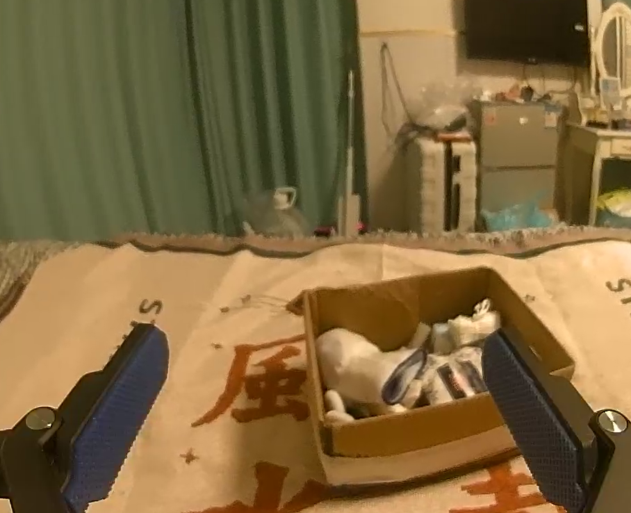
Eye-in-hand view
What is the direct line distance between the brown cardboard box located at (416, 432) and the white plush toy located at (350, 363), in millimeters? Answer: That's roughly 115 millimeters.
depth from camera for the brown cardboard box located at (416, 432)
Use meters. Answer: It's about 0.292 meters away.
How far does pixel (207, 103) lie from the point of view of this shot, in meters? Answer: About 2.161 meters from the camera.
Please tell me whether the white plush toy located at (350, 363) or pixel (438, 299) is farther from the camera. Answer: Pixel (438, 299) is farther.
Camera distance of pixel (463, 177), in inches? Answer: Pixel (463, 177) sits about 70.3 inches away.
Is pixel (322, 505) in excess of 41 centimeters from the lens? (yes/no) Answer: No
